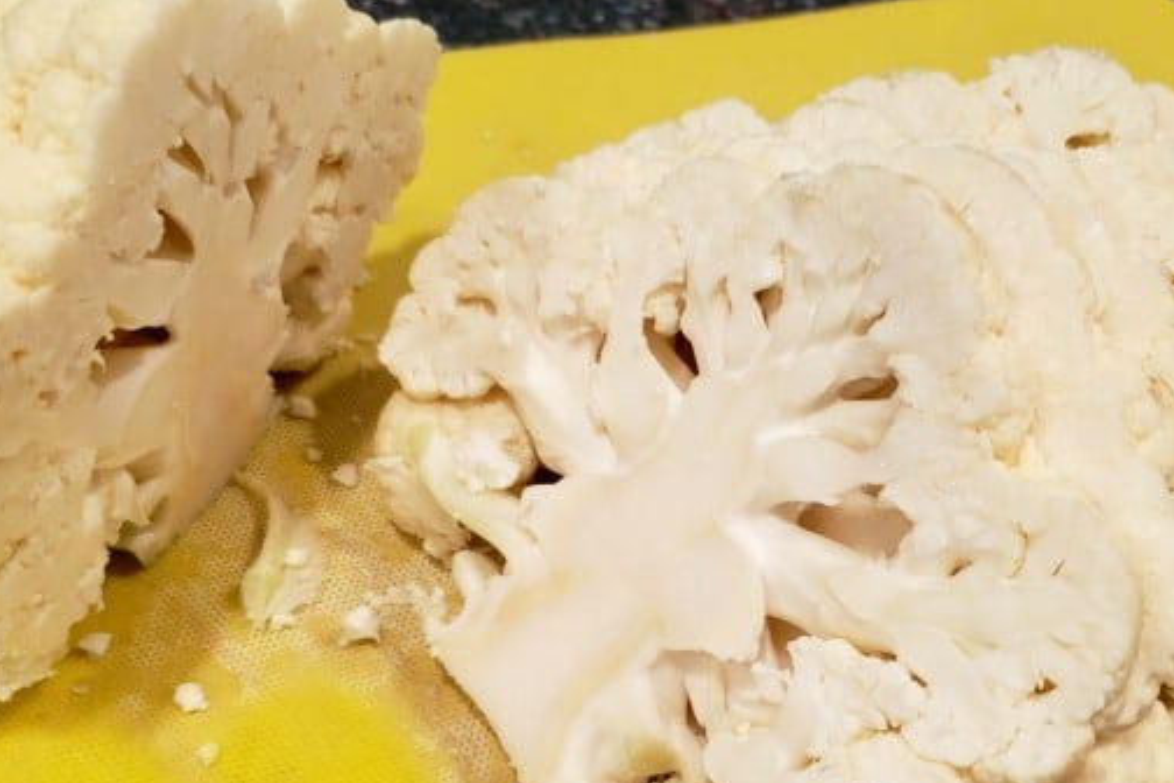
Are the camera and the surface at [849, 411] separated by more than 8 inches? Yes or no?
Yes.

From this vantage point, how far off is the white vegetable crumb on board at pixel [280, 565], in inches?
18.1 inches.

What is the Euclidean distance between the white vegetable crumb on board at pixel [280, 565] and the sliced cauliflower at pixel [772, 502], in inches?
4.2 inches.

Estimate depth: the sliced cauliflower at pixel [772, 502]. (Unit: inches)
16.3 inches.

